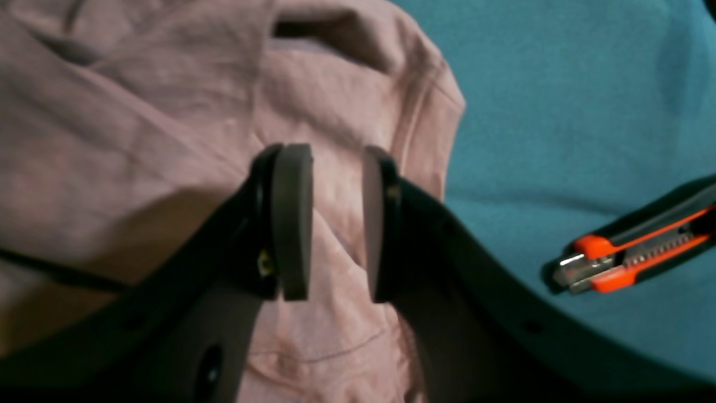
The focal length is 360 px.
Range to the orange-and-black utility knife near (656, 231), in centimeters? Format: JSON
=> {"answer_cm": 20.5}
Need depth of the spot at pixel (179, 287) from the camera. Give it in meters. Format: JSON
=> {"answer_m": 0.064}
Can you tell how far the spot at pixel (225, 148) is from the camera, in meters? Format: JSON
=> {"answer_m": 0.150}
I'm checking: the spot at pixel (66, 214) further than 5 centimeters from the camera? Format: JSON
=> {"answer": true}
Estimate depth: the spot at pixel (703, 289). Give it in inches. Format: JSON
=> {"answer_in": 9.4}
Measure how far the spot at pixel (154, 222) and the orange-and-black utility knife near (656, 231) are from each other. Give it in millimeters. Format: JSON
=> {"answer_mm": 251}
